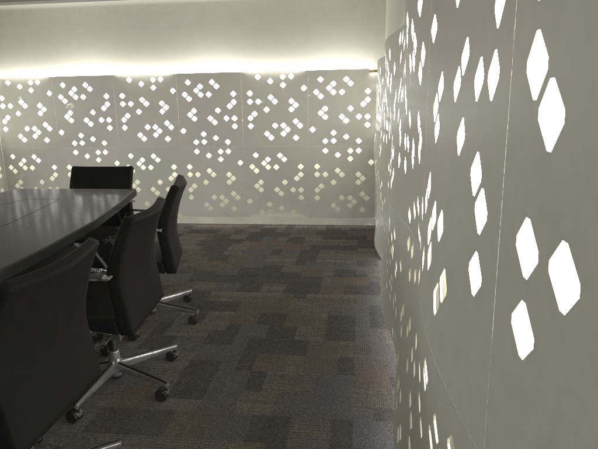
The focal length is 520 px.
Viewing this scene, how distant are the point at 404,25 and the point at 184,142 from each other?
3229 millimetres

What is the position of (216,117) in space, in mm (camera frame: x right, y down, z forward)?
(-743, -966, 4692)

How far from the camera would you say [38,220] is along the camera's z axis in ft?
7.39

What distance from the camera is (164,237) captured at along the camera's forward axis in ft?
8.38

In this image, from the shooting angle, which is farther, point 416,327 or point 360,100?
point 360,100

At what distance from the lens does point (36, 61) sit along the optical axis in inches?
193

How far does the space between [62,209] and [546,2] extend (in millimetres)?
2498

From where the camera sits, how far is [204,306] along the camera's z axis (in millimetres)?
2998

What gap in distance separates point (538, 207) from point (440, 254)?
1.29 feet

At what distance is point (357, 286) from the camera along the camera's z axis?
3.28 metres

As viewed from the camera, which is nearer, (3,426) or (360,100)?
(3,426)

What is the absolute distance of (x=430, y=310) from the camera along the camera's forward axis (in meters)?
0.83

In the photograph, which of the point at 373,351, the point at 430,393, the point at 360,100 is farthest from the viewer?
the point at 360,100

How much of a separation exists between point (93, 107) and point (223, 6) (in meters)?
1.51

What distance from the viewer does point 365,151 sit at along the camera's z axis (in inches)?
182

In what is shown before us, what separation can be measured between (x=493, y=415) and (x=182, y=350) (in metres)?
2.12

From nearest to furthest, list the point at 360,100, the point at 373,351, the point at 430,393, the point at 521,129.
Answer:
the point at 521,129
the point at 430,393
the point at 373,351
the point at 360,100

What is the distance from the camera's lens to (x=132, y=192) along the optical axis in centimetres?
296

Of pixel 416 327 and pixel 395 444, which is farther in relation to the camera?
pixel 395 444

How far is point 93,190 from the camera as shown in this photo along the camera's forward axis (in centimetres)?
302

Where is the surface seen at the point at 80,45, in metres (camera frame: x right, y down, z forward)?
(-2.03, -1.67, 4.83)

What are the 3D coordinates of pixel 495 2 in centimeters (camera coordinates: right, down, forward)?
(21, -23, 54)

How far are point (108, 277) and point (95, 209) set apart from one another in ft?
2.47
